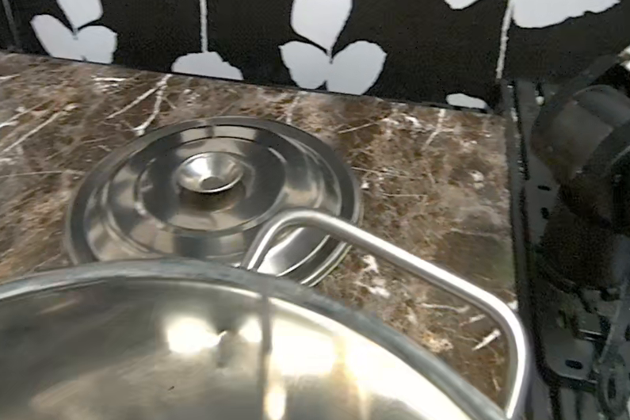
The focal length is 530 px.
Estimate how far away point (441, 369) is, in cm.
15.4
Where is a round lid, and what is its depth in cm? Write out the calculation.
Location: (182, 194)
Endpoints: (78, 190), (357, 190)
Size in the image = 357 - 78 = 279 px
Physical size ~ 25.9 cm
Depth = focal length * physical size / size in the image = 530 * 25.9 / 279 = 49.2 cm
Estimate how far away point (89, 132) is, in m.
0.582
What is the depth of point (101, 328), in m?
0.182
